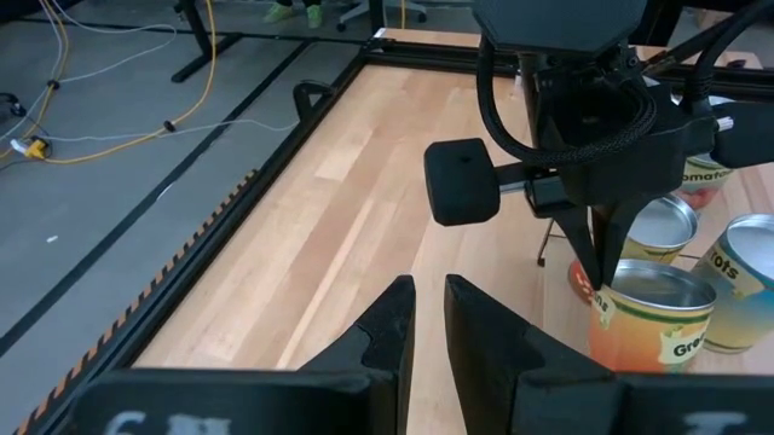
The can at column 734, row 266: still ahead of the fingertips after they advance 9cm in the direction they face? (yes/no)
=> yes
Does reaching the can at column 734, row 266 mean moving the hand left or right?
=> right
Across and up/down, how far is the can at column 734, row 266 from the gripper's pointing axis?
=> right 23.3cm, then down 6.8cm
